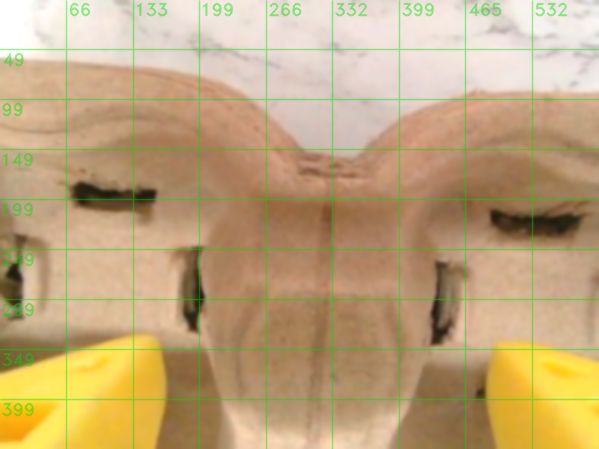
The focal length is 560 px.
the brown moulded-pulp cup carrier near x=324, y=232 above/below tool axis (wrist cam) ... 13 mm up
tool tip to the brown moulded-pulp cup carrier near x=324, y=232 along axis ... 19 mm
